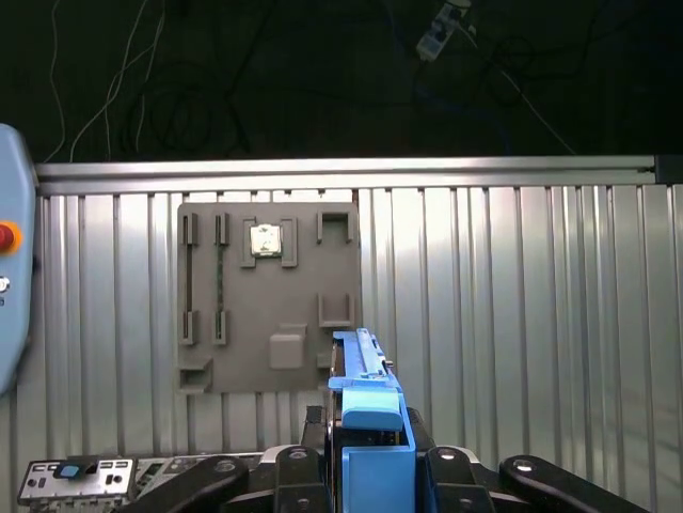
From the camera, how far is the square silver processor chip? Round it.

48 cm

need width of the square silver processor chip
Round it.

3 cm

